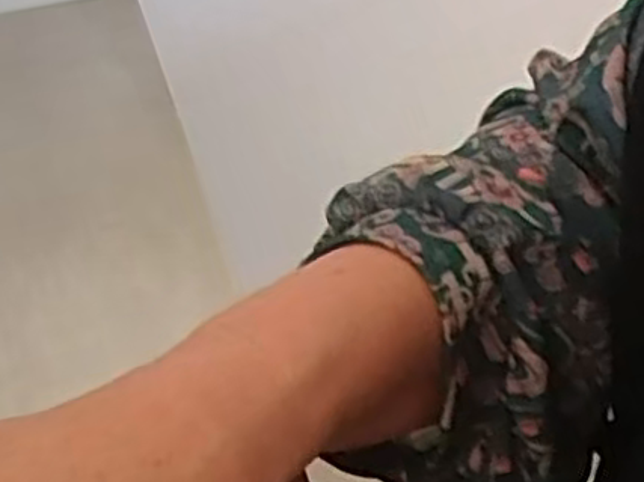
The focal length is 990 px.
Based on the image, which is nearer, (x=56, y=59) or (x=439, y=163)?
(x=439, y=163)

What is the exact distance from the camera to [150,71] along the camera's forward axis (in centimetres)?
49.6

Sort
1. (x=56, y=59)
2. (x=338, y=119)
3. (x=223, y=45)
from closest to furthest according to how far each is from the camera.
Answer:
(x=56, y=59) → (x=223, y=45) → (x=338, y=119)

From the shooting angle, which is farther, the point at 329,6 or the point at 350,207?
the point at 329,6

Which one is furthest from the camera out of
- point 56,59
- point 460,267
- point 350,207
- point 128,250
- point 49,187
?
point 56,59

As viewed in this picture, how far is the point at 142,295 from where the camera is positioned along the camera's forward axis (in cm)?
35.5

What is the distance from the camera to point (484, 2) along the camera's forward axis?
957mm

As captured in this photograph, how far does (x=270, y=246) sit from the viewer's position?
100.9 cm

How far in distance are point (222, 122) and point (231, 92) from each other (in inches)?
1.23

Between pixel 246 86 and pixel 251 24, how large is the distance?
0.064 m

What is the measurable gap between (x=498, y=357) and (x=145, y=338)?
0.120m

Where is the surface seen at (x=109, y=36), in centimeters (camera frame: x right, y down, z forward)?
(-11.4, -11.0, 52.3)

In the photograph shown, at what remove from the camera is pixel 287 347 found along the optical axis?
251mm

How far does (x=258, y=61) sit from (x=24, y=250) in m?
0.571

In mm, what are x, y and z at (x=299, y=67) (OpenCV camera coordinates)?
(-21, -166, 938)

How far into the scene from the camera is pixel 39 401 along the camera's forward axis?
0.326 meters

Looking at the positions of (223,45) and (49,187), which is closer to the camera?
(49,187)

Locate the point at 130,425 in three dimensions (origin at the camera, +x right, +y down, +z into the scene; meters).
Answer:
(-0.044, 0.042, 0.226)

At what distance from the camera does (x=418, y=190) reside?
1.014 ft

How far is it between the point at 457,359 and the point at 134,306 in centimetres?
12.2

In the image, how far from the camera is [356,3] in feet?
3.007

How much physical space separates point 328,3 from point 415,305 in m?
0.674

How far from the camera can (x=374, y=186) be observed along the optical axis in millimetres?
317
